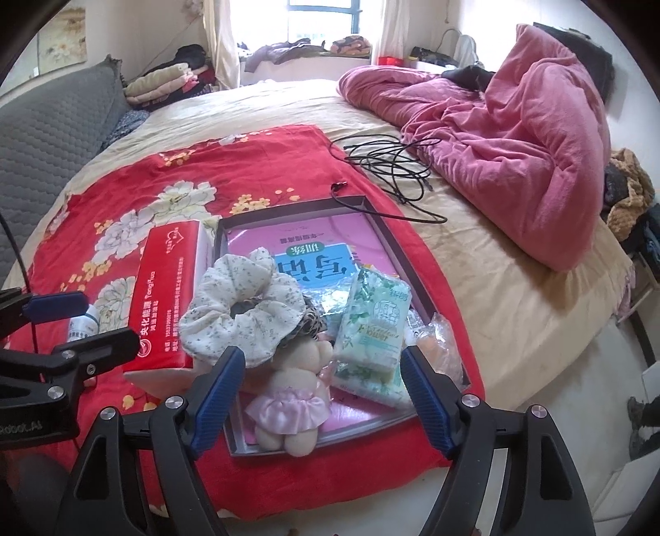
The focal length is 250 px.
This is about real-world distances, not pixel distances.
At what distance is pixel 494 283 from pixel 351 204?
0.251 meters

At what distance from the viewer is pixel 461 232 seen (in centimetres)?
38.2

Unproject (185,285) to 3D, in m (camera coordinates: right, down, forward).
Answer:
(-0.127, 0.003, 0.209)

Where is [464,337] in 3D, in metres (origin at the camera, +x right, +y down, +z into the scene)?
(0.161, 0.063, 0.258)

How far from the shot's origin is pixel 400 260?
12.10 inches

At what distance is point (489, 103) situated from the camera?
382 mm

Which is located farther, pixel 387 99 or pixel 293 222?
pixel 387 99

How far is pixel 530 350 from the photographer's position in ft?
0.827

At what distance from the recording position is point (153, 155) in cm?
52.4

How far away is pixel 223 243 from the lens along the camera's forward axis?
13.20 inches

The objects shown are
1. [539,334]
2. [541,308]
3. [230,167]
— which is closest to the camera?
[539,334]

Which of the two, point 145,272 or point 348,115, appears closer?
point 145,272

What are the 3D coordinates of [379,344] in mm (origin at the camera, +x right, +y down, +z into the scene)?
(43, 49, 193)

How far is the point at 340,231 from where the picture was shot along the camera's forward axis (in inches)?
14.26

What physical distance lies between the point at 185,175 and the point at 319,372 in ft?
1.744

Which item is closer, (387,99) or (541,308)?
(541,308)

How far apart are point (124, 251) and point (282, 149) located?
1.372ft

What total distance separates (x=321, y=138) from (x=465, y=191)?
38.7 cm

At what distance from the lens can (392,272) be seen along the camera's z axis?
31.9 centimetres

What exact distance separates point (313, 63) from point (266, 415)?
311.8 centimetres

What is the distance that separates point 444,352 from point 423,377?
122 mm

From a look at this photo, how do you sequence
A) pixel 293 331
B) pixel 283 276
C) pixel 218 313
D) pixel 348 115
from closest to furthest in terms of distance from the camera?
pixel 218 313 → pixel 293 331 → pixel 283 276 → pixel 348 115

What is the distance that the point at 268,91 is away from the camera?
43.99 inches
